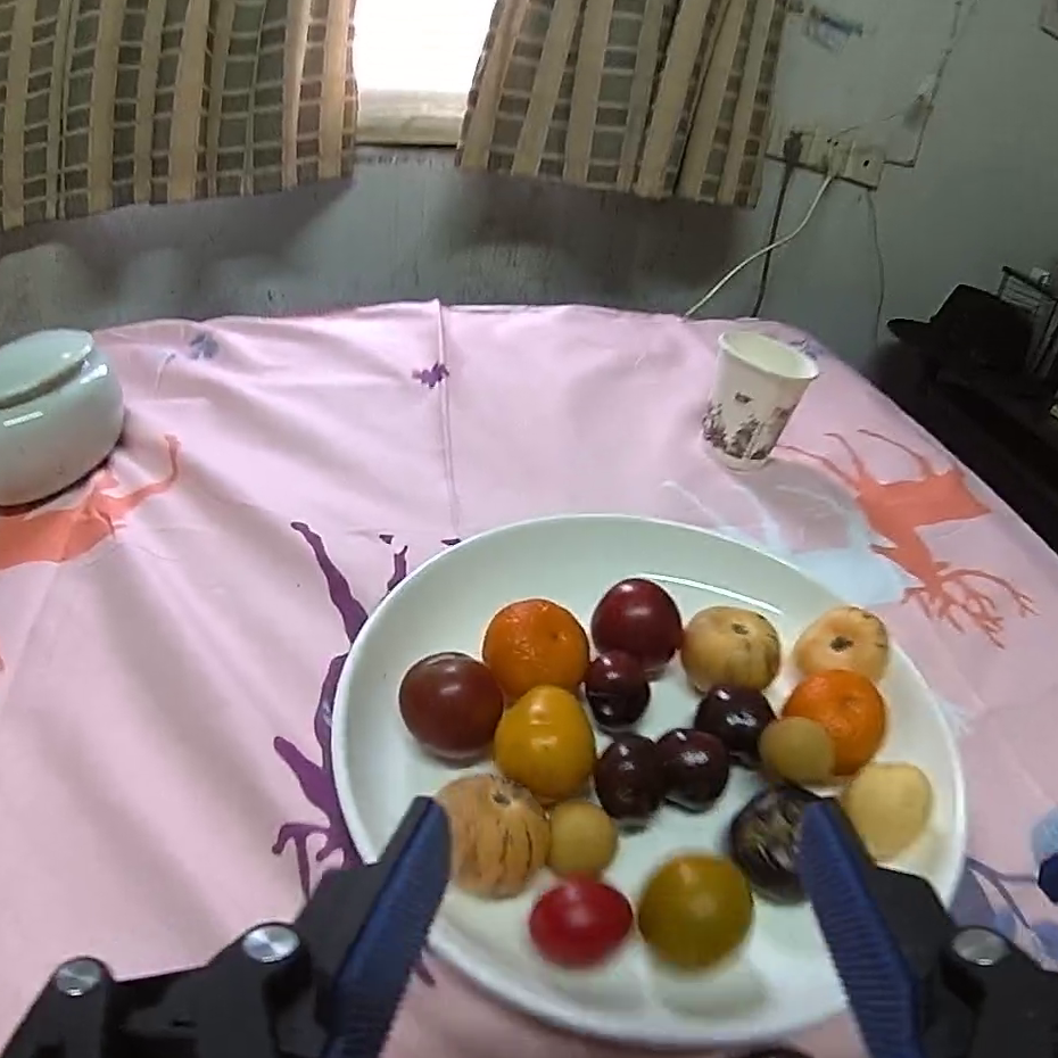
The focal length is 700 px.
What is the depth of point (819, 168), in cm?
101.5
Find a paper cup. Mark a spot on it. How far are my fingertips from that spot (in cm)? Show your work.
Where the fingertips would meet: at (620, 810), depth ≈ 13.1 cm
Paper cup: at (765, 375), depth ≈ 42.9 cm
Ahead = object depth - fingertip depth = 42.9 - 13.1 = 29.8 cm
Right of the fingertips ≈ 9.3 cm
Down from the fingertips ≈ -19.9 cm
Straight-line distance = sqrt(ahead^2 + right^2 + down^2) = sqrt(29.8^2 + 9.3^2 + (-19.9)^2) = 37.0 cm
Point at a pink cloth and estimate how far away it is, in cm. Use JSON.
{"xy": [38, 740], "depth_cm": 22.2}
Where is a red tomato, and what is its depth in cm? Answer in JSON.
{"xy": [580, 919], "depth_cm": 19.9}
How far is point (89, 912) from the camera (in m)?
0.18
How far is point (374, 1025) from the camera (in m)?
0.07
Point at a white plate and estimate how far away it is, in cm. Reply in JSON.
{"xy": [777, 986], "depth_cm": 21.2}
